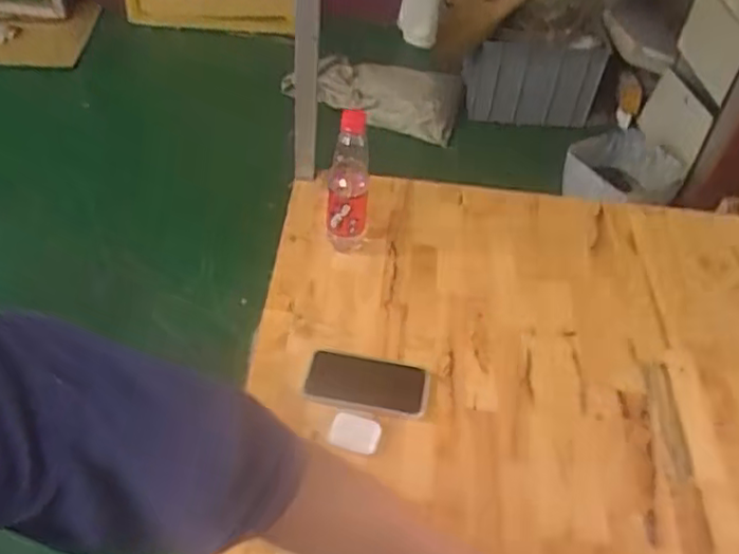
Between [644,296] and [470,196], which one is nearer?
[644,296]

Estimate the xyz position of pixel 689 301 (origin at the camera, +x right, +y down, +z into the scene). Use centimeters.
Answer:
(45.9, 3.6, 102.2)

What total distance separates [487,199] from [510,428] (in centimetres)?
40.7

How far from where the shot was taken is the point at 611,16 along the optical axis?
248.1cm

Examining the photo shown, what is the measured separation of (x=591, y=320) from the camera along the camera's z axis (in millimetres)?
960

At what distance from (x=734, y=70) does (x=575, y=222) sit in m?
1.84

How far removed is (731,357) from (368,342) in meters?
0.48

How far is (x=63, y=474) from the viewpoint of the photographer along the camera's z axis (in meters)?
0.31

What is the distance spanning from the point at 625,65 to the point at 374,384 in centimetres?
226.5

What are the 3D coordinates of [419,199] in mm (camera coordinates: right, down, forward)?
(78, -123, 1125)

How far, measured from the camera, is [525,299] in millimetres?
997

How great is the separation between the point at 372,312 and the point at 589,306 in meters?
0.30

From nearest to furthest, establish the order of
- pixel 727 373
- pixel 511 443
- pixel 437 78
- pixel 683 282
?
pixel 511 443 → pixel 727 373 → pixel 683 282 → pixel 437 78

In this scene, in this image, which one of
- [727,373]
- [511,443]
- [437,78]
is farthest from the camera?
[437,78]

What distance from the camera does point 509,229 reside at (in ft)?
3.48

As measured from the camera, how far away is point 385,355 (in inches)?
34.93

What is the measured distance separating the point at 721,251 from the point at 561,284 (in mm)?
265

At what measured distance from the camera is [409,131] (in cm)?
270.3

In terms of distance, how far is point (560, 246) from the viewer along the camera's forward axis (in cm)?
105.2

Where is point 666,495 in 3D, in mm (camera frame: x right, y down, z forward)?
(331, 243, 794)

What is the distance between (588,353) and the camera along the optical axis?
91.9 centimetres

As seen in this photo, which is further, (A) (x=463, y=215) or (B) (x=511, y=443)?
(A) (x=463, y=215)
